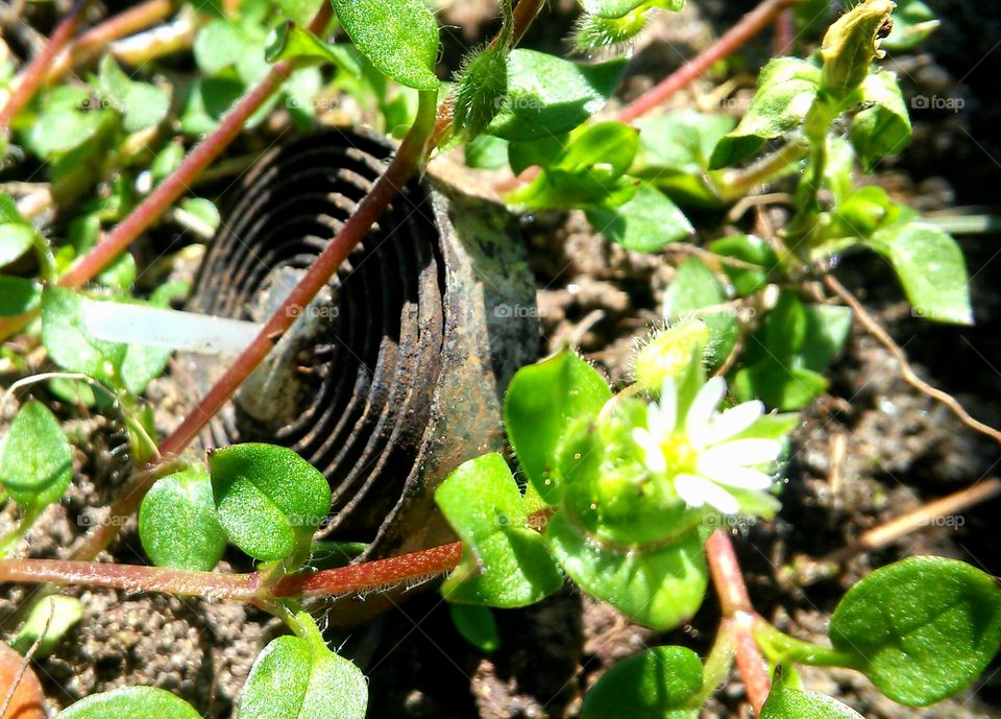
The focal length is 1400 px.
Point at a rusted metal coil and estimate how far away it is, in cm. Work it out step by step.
Position in the image: (369, 333)
Endpoints: (316, 136), (429, 543)
Span in the image = √((429 − 316)² + (543 − 136)²) = 422 px
Actual span ≈ 2.9 cm
Depth = focal length × actual span ÷ span in the image = 1400 × 2.9 ÷ 422 = 9.6 cm
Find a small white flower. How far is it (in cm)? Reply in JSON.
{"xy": [706, 447], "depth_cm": 7.3}
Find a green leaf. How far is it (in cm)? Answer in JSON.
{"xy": [635, 574], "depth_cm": 7.5}
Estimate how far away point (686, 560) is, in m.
0.08
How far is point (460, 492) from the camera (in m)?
0.08
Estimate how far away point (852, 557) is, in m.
0.10
